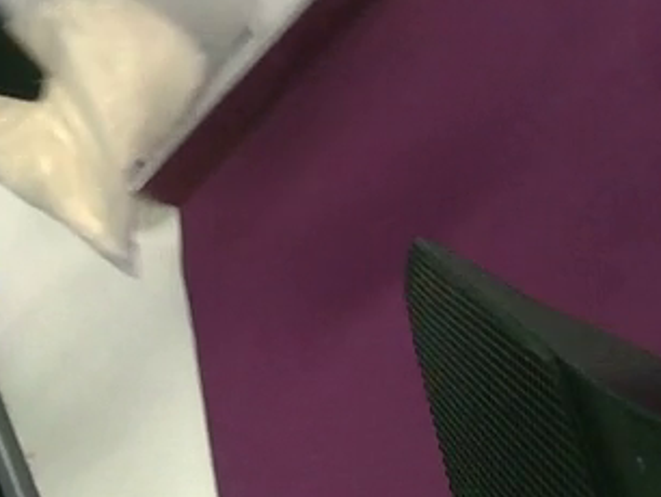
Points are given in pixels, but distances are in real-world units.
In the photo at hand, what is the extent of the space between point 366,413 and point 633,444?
0.300 metres

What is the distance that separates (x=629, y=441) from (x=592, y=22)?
1.095 feet

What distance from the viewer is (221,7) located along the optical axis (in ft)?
0.860

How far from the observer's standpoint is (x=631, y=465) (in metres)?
0.080

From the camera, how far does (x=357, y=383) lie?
14.93 inches

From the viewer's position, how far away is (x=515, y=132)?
38.1 centimetres

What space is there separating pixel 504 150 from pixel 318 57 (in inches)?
4.28

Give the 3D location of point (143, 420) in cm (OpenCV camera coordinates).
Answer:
(-9.2, 8.4, 41.4)

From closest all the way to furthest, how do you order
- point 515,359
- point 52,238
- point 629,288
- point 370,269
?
1. point 515,359
2. point 629,288
3. point 370,269
4. point 52,238

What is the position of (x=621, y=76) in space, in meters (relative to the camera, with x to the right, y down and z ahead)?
(0.122, -0.074, 0.370)

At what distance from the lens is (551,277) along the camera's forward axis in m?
0.361

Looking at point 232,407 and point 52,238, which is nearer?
point 232,407

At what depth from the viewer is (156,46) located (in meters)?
0.256

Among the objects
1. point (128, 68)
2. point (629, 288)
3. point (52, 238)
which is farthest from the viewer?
point (52, 238)

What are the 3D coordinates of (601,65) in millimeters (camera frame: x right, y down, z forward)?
(116, -80, 374)

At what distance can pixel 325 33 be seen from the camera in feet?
1.367

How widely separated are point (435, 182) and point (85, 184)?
174 millimetres

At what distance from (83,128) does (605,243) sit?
21.4 centimetres

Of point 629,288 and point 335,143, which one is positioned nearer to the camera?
point 629,288

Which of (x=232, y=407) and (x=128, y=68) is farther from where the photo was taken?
(x=232, y=407)

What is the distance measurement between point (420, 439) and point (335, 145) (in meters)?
0.141

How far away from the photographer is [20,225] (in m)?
0.479

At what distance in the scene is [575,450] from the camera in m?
0.092
